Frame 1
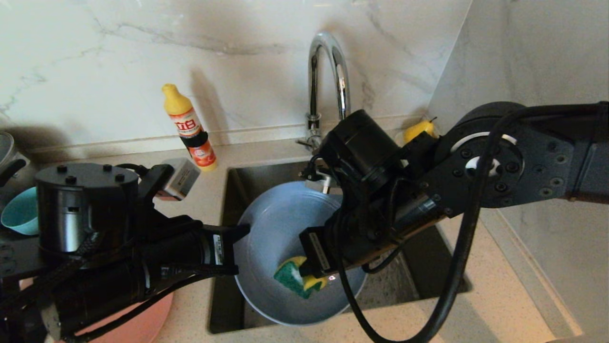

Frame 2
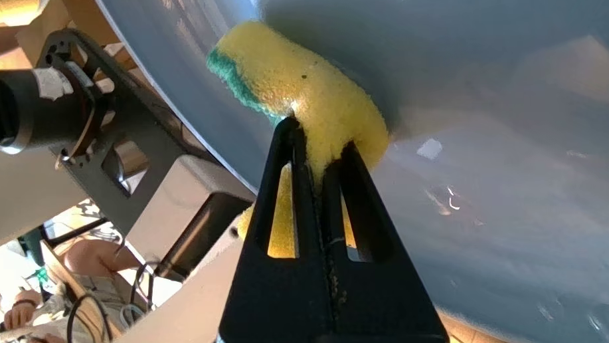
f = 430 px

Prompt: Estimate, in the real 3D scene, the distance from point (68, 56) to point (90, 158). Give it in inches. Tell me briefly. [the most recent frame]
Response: Roughly 4.7 inches in a straight line.

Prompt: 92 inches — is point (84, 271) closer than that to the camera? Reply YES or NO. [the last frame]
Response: YES.

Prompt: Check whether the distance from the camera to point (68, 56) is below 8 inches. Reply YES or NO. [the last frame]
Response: NO.

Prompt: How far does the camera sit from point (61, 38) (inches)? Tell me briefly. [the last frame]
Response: Looks like 17.9 inches.

